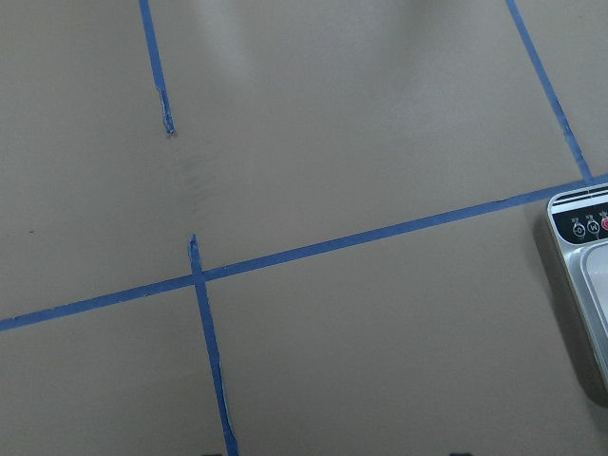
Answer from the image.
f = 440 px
Seen from the camera, the surface at (532, 256) lies at a depth of 42.8 cm.
The surface at (497, 99) sits 46.7 cm from the camera.
The surface at (585, 282) and the surface at (532, 256) sit about 5.2 cm from each other.
As far as I can tell, the surface at (585, 282) is 38.8 cm from the camera.
